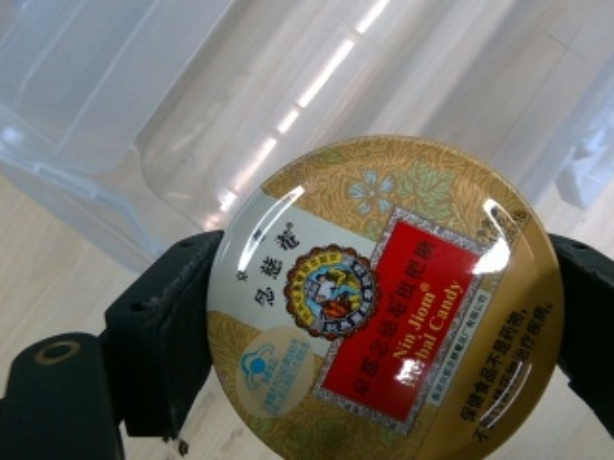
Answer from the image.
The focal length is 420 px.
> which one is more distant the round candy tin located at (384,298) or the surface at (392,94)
surface at (392,94)
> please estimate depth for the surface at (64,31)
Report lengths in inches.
10.5
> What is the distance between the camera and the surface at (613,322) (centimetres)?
6.9
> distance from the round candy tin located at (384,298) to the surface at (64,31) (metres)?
0.286
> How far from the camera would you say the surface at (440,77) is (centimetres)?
23.8
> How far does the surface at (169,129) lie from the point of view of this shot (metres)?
0.258
